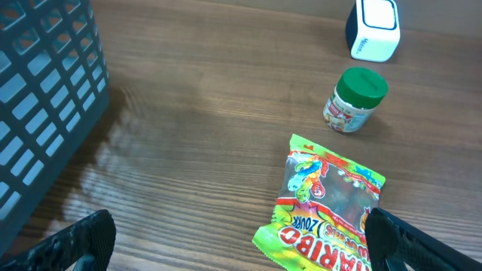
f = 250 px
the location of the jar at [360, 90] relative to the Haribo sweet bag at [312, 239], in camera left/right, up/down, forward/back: 9.0cm to the right, 17.3cm up and 8.0cm forward
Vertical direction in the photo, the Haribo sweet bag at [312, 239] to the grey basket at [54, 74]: up.
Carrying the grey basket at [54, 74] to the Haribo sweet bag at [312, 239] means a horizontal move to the right in the frame.
